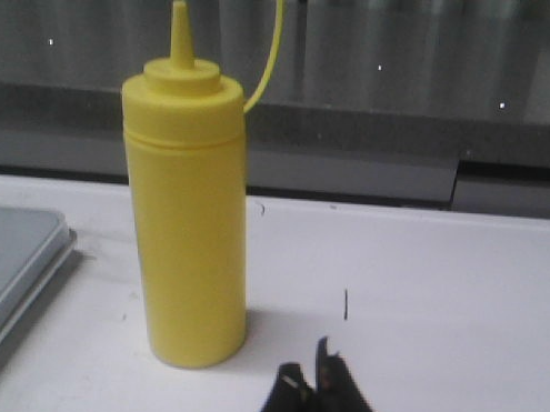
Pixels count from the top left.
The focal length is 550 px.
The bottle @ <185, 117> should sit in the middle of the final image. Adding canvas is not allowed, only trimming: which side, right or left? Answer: right
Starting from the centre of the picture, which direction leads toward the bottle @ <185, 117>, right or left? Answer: left
